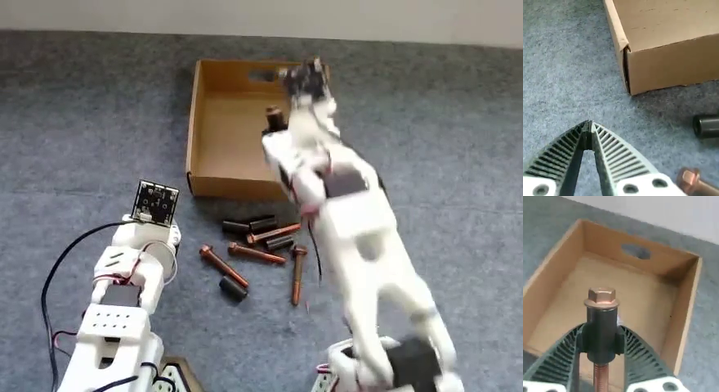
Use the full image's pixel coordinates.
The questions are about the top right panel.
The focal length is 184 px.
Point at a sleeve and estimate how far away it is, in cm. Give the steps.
Location: (712, 126)
Endpoints: (710, 114), (711, 137)
Apparent span = sqrt((711 - 710)**2 + (137 - 114)**2) = 23 px
Actual span ~ 1.6 cm
Distance = focal length * actual span / apparent span = 184 * 1.6 / 23 = 12.8 cm
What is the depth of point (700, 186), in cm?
11.7
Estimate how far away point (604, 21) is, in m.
0.222
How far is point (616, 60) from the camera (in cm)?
19.1
